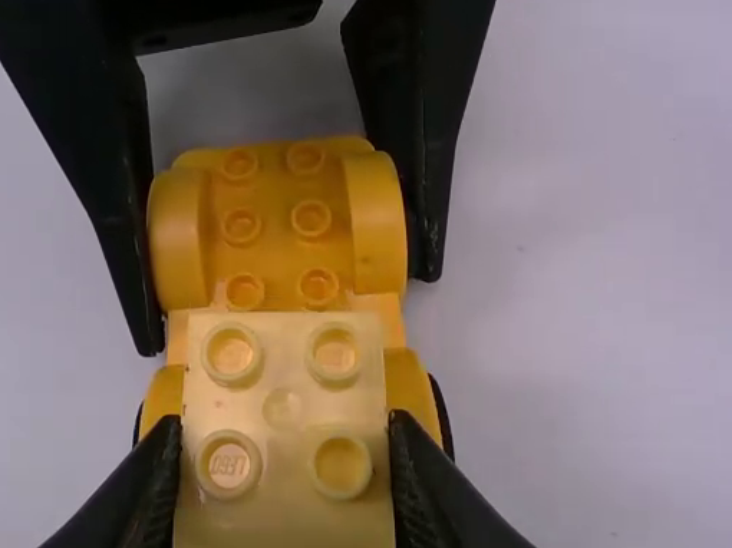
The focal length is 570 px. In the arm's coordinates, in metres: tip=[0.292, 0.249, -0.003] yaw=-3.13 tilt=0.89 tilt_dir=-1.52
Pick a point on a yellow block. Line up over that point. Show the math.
Yellow block: at (283, 426)
Where the gripper would land: (288, 445)
Error right in the image ≈ 0.000 m
Error up in the image ≈ 0.002 m
Image right, in the arm's axes = (cos(yaw), sin(yaw)) = (cos(-3.13), sin(-3.13)) = (-1.000, -0.012)
Image up, in the arm's axes = (-sin(yaw), cos(yaw)) = (0.012, -1.000)
Move = error right × image right + error up × image up = 0.000 × (-1.000, -0.012) + 0.002 × (0.012, -1.000) = (0.000, -0.002) m
Target = tip + move = (0.292, 0.249) + (0.000, -0.002) = (0.292, 0.247) m
Length of the move = √(0.000² + (-0.002)²) = 0.002 m
Lined up before moving (within 0.02 m)? 0.002 < 0.02, so yes
